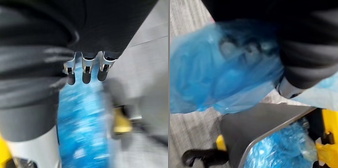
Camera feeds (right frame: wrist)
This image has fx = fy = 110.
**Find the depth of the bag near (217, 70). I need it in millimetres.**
The bag near (217, 70) is at a depth of 100 millimetres.

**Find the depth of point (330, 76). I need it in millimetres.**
Point (330, 76) is at a depth of 61 millimetres.

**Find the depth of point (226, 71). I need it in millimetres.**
Point (226, 71) is at a depth of 98 millimetres.

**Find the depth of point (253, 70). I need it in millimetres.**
Point (253, 70) is at a depth of 89 millimetres.

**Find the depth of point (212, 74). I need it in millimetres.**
Point (212, 74) is at a depth of 105 millimetres.

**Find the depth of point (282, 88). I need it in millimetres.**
Point (282, 88) is at a depth of 94 millimetres.

